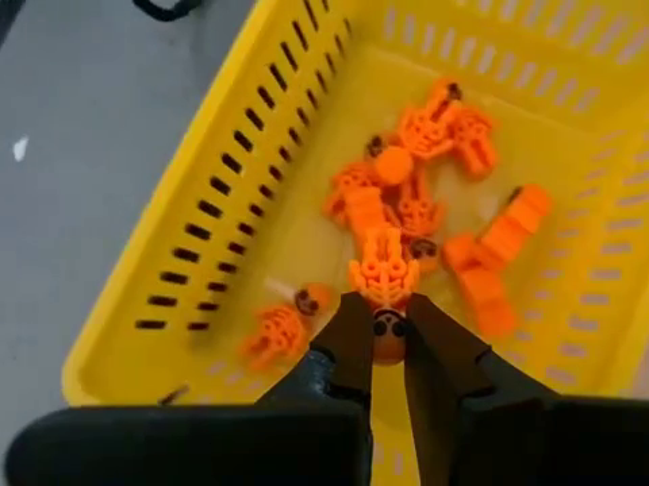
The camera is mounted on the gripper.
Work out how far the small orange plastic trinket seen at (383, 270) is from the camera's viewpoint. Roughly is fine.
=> 111mm
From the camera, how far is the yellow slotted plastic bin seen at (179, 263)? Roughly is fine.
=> 118mm
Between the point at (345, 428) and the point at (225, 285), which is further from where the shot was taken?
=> the point at (225, 285)
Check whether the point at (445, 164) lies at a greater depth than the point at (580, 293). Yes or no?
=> yes
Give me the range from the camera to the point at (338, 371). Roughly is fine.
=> 67mm
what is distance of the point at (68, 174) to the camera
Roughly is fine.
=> 170mm
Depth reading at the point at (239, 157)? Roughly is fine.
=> 123mm
